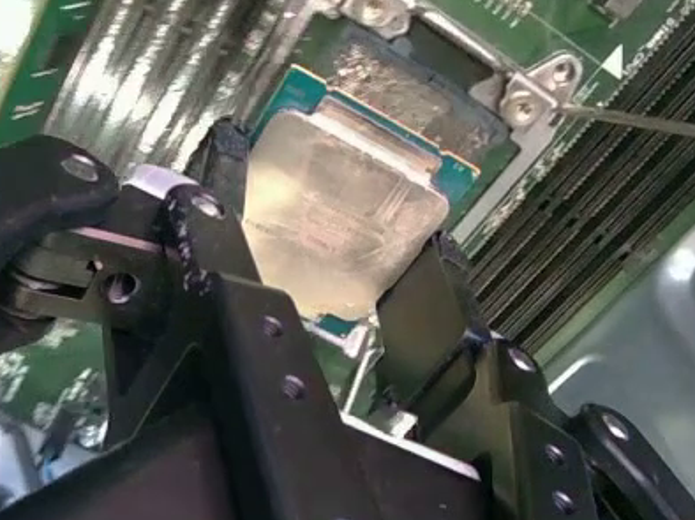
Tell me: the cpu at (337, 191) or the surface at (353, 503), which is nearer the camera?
the surface at (353, 503)

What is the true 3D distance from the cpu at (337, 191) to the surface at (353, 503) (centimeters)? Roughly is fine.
8cm

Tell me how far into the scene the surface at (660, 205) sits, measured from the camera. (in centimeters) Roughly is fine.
20cm

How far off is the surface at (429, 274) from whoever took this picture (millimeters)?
146mm

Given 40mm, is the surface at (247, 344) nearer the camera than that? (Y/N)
N

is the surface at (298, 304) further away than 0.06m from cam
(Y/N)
Y

